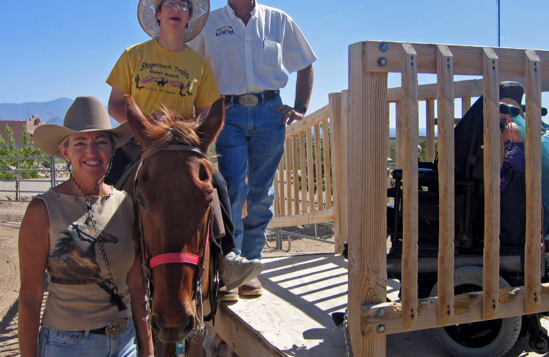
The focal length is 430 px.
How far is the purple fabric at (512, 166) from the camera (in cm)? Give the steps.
Edges: (508, 141), (505, 190)
True span ≈ 28.4 cm
Span in pixels = √((508 − 505)² + (190 − 141)²) = 49 px
Depth = focal length × true span / span in pixels = 430 × 28.4 / 49 = 249.2 cm
